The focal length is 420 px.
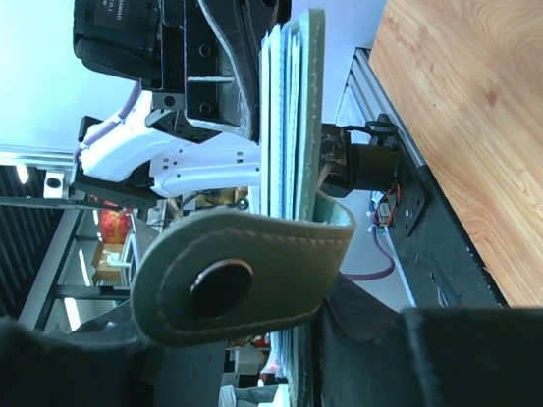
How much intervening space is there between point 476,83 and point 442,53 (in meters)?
0.085

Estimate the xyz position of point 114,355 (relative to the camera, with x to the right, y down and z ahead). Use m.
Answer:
(-0.018, 0.017, 0.048)

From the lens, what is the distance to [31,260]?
13.550 ft

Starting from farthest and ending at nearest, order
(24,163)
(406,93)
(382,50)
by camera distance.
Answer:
(24,163), (382,50), (406,93)

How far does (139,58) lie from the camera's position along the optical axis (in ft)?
0.954

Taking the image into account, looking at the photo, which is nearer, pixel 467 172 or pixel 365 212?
pixel 467 172

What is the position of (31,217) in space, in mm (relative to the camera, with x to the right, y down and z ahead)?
(-2246, 127, 3998)

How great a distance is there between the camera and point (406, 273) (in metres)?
0.526

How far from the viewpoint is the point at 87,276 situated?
424.8 centimetres

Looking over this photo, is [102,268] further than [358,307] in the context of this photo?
Yes

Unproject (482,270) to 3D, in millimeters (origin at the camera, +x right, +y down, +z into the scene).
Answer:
(197, 62, 387)

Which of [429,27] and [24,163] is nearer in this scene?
[429,27]

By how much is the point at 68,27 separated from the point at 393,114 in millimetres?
548

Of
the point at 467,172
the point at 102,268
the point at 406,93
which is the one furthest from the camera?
the point at 102,268

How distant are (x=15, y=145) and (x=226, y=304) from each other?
950 millimetres

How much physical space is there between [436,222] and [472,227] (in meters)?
0.065

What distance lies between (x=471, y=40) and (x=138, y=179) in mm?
428

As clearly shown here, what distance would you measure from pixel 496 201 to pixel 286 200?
1.120ft

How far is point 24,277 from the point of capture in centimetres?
406.4

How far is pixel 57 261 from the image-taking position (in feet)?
13.315

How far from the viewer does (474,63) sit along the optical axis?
1.360 feet

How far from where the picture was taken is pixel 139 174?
558 millimetres

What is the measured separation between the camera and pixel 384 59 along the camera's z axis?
645 millimetres
